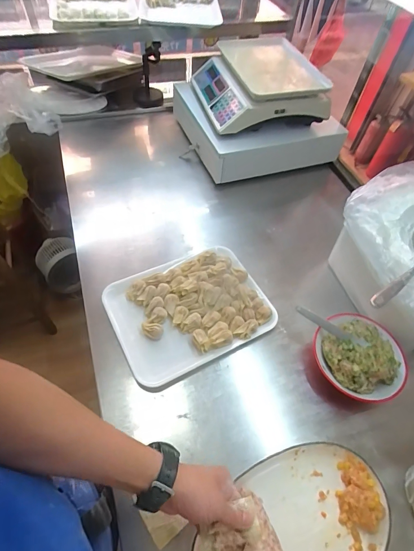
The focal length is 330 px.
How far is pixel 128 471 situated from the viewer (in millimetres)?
359

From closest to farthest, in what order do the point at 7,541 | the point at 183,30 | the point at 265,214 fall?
the point at 7,541 < the point at 265,214 < the point at 183,30

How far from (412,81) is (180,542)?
2399 mm

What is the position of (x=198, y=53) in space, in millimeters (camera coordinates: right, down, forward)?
(-35, -942, 1394)

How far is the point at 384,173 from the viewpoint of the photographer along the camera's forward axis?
0.72 m

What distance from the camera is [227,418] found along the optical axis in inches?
23.56

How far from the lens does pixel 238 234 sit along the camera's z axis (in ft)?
2.83

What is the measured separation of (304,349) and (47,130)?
105.0 cm

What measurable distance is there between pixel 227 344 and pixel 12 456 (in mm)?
411

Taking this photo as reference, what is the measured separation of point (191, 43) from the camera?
1.35 metres

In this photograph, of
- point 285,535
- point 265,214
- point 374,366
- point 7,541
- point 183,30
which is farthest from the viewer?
point 183,30

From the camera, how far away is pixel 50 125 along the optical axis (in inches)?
42.74

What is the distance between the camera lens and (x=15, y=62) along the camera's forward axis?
1151 mm

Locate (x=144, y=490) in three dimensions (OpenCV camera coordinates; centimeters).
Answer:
(-7.1, 24.5, 37.2)

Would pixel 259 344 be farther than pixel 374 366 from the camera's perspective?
Yes

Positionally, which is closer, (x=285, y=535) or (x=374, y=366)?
(x=285, y=535)

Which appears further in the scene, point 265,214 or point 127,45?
point 127,45

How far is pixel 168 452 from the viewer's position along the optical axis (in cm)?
40.7

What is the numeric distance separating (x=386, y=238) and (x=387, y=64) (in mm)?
1811

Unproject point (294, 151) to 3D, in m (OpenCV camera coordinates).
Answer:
(0.253, -0.358, 0.949)

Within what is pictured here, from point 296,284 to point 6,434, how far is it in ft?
2.24

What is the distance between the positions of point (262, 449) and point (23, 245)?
1.27 m

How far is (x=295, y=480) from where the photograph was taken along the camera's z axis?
537mm
